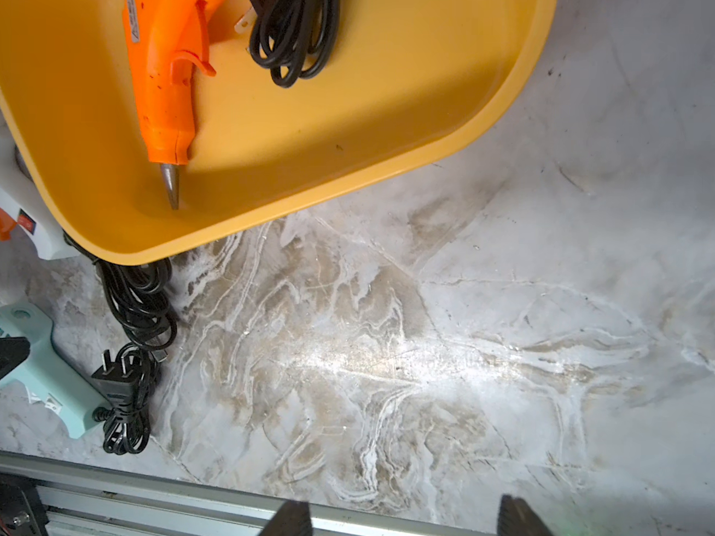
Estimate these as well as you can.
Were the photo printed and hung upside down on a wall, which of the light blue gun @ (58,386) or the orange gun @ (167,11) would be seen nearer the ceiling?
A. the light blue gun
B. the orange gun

A

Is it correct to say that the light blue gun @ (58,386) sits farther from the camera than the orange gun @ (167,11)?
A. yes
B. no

A

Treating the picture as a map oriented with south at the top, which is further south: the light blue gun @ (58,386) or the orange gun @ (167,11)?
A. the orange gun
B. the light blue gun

A

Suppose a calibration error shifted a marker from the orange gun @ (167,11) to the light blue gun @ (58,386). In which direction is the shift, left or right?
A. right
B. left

B

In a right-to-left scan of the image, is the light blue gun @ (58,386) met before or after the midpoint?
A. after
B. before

A

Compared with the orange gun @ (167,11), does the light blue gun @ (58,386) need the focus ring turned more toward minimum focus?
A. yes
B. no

B

